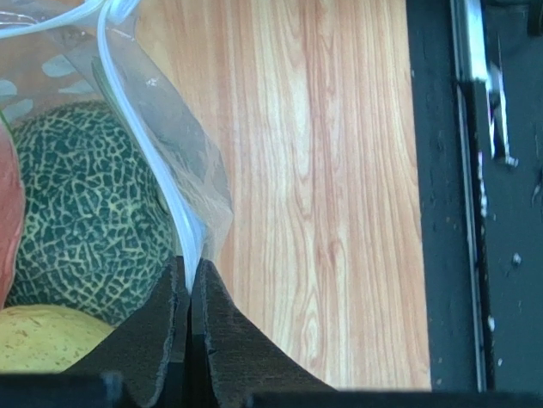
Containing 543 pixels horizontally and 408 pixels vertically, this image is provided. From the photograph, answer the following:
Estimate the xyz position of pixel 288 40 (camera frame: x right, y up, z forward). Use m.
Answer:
(0.010, 0.109, 0.378)

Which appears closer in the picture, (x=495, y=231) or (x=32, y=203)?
(x=32, y=203)

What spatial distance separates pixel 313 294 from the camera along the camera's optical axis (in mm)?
366

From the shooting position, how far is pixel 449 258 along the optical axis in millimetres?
386

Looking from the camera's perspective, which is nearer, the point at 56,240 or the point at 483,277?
the point at 56,240

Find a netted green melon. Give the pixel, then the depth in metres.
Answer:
(88,212), 0.190 metres

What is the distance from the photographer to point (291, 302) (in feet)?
1.195

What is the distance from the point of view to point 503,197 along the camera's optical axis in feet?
1.268

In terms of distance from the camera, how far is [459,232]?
0.388 m

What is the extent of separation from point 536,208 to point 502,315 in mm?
73

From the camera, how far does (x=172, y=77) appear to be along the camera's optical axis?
1.200ft

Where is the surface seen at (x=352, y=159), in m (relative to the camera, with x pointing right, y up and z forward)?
(0.051, 0.029, 0.377)

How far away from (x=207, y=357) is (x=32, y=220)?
134 mm

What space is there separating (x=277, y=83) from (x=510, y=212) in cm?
17.3

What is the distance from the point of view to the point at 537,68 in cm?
39.4

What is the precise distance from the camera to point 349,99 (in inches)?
14.96

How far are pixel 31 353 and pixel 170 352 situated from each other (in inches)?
4.26

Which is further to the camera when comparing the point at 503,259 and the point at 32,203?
the point at 503,259
